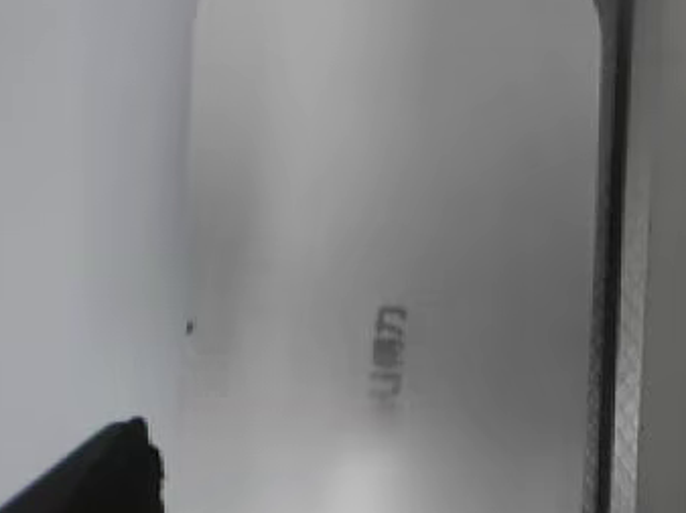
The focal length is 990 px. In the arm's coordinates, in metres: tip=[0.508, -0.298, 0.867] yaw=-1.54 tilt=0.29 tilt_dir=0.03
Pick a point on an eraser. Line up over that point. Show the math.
Eraser: at (386, 351)
Where the gripper would land: (447, 411)
Offset right in the picture ≈ -0.009 m
Offset up in the picture ≈ 0.009 m
Picture right, in the arm's axes = (cos(yaw), sin(yaw)) = (cos(-1.54), sin(-1.54)) = (0.031, -1.000)
Picture up, in the arm's axes = (-sin(yaw), cos(yaw)) = (1.000, 0.031)
Move = offset right · picture right + offset up · picture up = -0.009 · (0.031, -1.000) + 0.009 · (1.000, 0.031) = (0.009, 0.009) m
Target = tip + move = (0.508, -0.298) + (0.009, 0.009) = (0.517, -0.289) m
Distance to move = √(0.009² + 0.009²) = 0.013 m
Lined up to begin with (within 0.02 m)? 0.013 < 0.02, so yes
